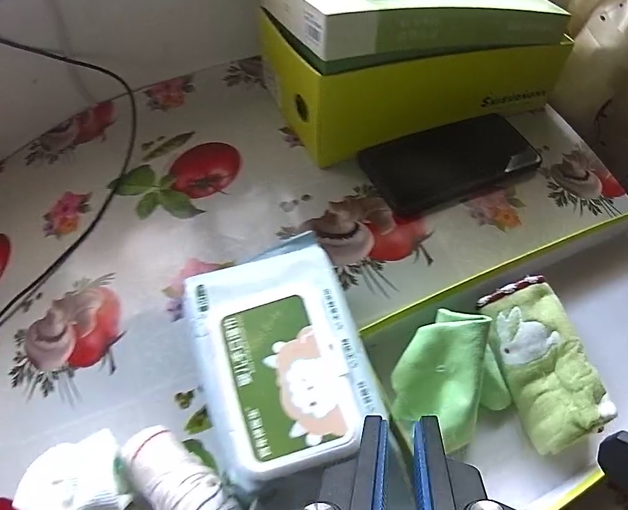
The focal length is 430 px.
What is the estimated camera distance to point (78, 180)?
38.0cm

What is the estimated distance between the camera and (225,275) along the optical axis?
0.249 m

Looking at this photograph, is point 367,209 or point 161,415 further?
point 367,209

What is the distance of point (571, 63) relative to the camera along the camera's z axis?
38.1cm

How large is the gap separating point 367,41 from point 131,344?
10.55 inches

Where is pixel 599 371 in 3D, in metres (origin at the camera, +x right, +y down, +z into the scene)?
(0.208, 0.081, 0.252)

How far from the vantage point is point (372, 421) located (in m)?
0.111

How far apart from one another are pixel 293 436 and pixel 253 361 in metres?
0.043

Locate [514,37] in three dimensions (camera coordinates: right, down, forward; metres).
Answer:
(0.159, -0.197, 0.305)

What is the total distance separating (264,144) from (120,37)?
203mm

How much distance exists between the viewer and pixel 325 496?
83 millimetres

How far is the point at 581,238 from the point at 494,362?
5.33 inches

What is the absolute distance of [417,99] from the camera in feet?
1.099

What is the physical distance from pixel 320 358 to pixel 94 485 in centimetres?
15.3

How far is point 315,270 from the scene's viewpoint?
0.242 m

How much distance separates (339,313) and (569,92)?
392 mm

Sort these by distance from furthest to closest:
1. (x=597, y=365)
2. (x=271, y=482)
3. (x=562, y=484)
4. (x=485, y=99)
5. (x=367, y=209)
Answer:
(x=485, y=99) > (x=367, y=209) > (x=597, y=365) > (x=562, y=484) > (x=271, y=482)

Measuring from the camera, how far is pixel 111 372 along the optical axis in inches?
10.92

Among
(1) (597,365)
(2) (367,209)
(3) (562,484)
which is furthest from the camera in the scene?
(2) (367,209)

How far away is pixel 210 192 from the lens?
35.7 centimetres

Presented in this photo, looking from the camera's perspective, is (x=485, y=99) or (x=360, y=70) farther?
(x=485, y=99)

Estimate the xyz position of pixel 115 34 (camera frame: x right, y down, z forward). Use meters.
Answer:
(-0.210, -0.228, 0.359)

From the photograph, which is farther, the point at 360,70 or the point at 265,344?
the point at 360,70
